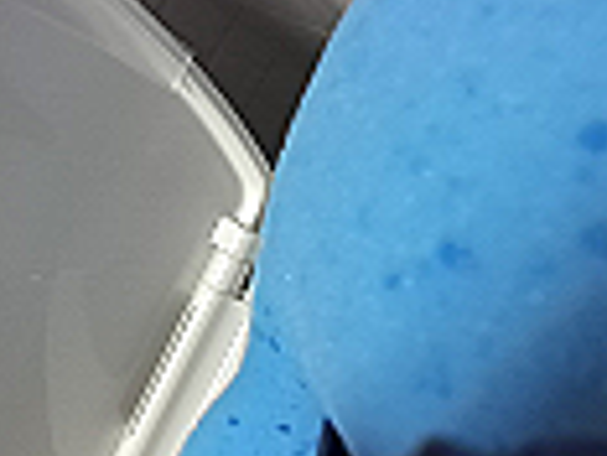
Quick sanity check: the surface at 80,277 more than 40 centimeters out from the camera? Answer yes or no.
no
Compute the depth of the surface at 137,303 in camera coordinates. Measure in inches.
approx. 10.6 inches
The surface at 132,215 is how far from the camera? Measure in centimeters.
approx. 25.2 centimeters
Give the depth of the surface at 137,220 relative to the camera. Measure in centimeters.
approx. 25.4 centimeters
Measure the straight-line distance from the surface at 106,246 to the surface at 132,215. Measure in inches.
approx. 0.9 inches
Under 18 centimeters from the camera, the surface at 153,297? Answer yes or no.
no
